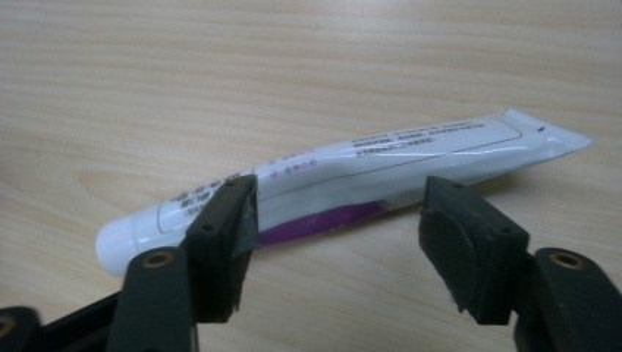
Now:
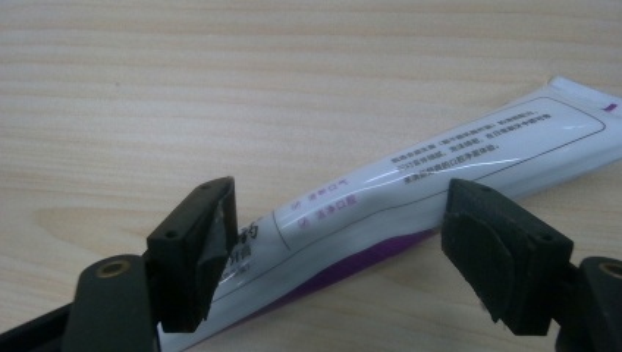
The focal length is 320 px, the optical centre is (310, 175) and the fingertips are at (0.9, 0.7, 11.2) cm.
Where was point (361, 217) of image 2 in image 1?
[320, 180]
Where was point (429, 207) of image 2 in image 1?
[375, 180]
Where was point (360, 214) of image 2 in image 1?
[319, 177]
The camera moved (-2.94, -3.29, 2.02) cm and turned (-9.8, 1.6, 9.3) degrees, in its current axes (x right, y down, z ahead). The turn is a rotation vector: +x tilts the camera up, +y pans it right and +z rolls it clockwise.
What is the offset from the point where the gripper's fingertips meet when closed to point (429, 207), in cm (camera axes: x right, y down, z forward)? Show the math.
Match in image 1: (375, 180)
Lens distortion: small
With the camera's turn undone = (375, 180) rotated by (9.8, -1.6, -9.3) degrees = (362, 115)
Parallax in y = 115 - 207 = -92 px
Pixels from centre = 115 - 175 = -60 px
Depth = (focal length * move down - pixels from centre * move ahead) / parallax = (320 * (-3.29) - (-60) * 2.02) / (-92) = (-1052.8 - (-121.2)) / (-92) = -931.6 / (-92) = 10.1 cm
Right of the camera = (x - centre x) * depth / focal length = (429 - 310) * 10.1 / 320 = 3.8 cm
Down from the camera = (y - centre y) * depth / focal length = (207 - 175) * 10.1 / 320 = 1.0 cm
From the fingertips = (right, down, depth) - fingertips = (3.8, 1.0, 10.1) - (0.9, 0.7, 11.2) = (2.9, 0.3, -1.1) cm
Between the fingers? maybe
